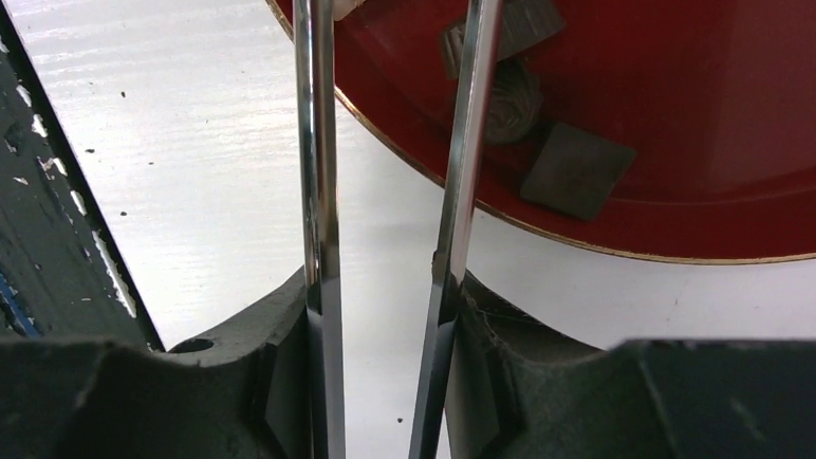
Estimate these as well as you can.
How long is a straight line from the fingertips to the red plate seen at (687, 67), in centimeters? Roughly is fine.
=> My estimate: 12 centimeters.
